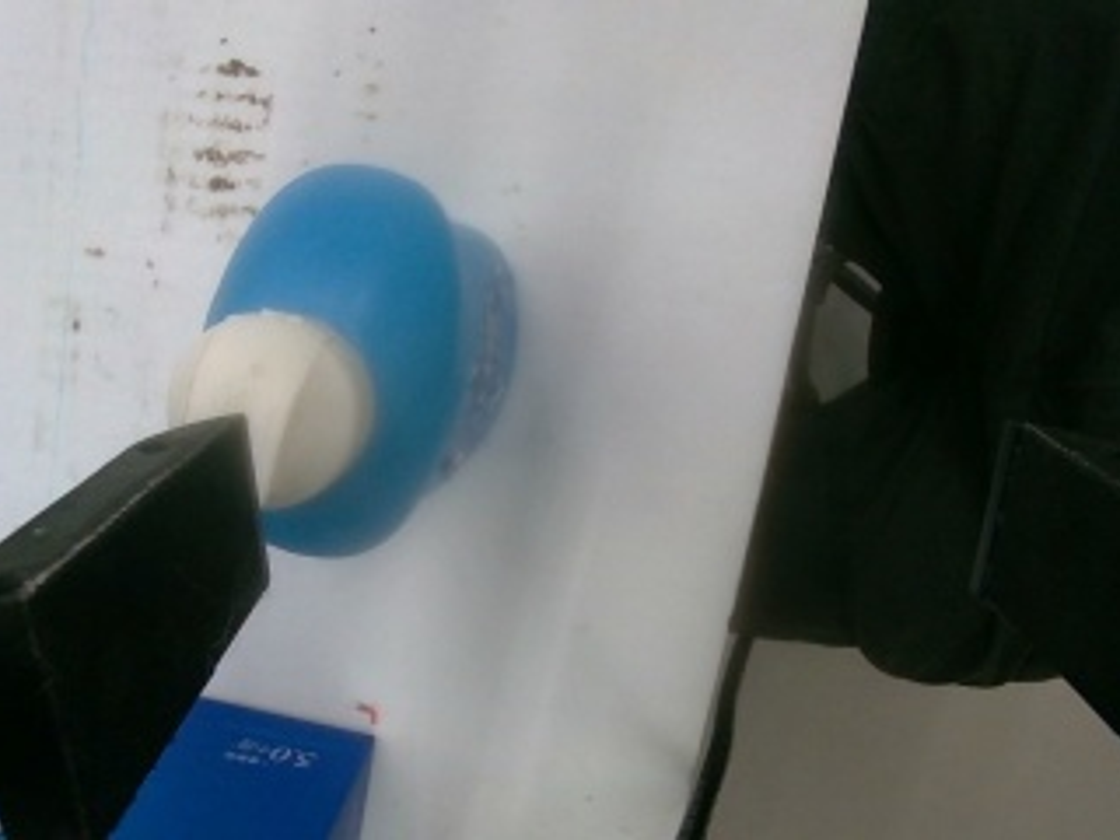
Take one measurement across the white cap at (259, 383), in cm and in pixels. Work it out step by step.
Real size ≈ 3.2 cm
Edges: (205, 334), (347, 464)
Apparent size = √((347 - 205)² + (464 - 334)²) = 193 px
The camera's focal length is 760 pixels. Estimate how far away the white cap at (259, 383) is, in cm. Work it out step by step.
Depth = focal length × real size / apparent size = 760 × 3.2 / 193 = 12.6 cm
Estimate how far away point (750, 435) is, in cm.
31.3
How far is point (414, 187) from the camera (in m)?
0.17
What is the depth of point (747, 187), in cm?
30.1
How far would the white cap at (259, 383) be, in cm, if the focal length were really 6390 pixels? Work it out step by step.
Depth = focal length × real size / apparent size = 6390 × 3.2 / 193 = 105.9 cm
